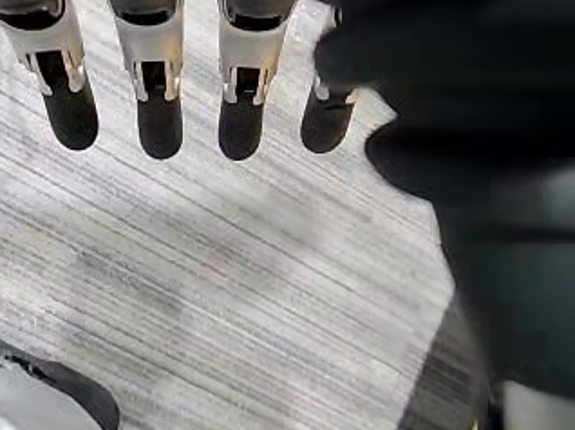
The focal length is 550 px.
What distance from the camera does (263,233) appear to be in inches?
24.77

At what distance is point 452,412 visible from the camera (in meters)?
0.70

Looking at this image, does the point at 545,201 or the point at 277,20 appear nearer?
the point at 545,201

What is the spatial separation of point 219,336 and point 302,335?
99mm

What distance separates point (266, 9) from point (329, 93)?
0.091 ft

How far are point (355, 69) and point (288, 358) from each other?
0.58m

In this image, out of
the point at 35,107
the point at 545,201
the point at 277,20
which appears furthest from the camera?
the point at 35,107

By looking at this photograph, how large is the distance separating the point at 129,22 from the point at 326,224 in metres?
0.53

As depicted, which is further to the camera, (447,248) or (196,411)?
(196,411)

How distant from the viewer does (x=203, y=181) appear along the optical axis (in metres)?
0.61

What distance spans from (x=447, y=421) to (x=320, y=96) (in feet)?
2.11

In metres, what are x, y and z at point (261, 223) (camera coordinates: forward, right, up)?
(0.630, -0.031, -0.010)

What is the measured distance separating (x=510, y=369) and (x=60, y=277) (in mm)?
540

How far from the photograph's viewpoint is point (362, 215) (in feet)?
2.24

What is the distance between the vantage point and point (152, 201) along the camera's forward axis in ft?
1.91

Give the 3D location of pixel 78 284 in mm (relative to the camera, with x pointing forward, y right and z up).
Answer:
(542, -216, -72)

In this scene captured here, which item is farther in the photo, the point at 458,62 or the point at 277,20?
the point at 277,20

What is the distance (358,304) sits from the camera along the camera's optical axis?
26.21 inches

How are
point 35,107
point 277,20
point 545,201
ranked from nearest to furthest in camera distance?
point 545,201
point 277,20
point 35,107

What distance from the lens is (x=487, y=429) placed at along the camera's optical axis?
74mm

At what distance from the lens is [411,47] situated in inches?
2.24

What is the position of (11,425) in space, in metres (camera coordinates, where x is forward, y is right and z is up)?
(0.239, -0.128, -0.098)

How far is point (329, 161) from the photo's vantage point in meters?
0.68
